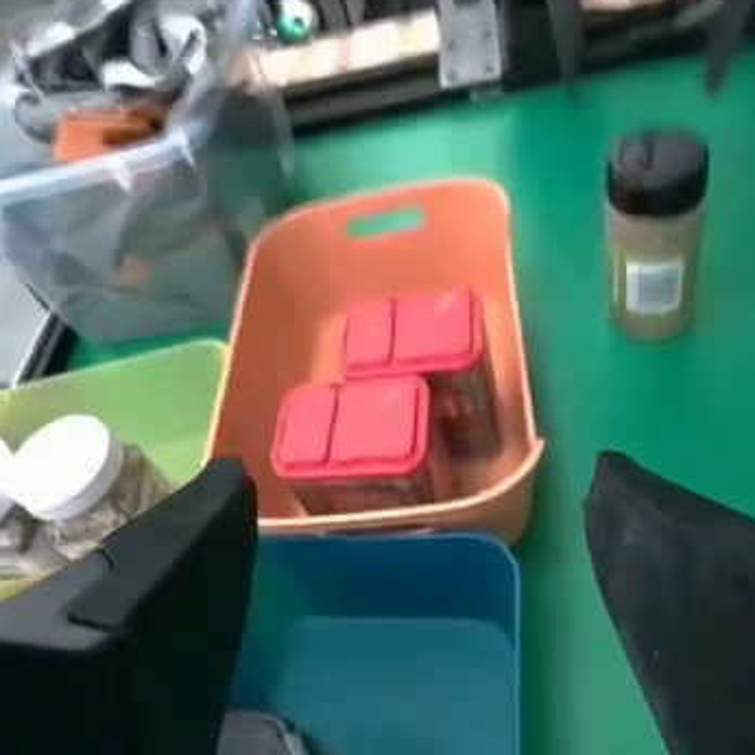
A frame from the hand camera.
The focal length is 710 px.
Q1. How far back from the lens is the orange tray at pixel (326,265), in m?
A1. Somewhere near 0.45 meters.

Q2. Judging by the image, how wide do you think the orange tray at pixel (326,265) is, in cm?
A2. About 16 centimeters across.

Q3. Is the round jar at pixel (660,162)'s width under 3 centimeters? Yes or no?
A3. no

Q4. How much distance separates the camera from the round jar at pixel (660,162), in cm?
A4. I'd say 32 centimeters.

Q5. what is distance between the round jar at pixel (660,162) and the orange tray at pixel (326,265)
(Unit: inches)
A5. Somewhere around 8 inches.

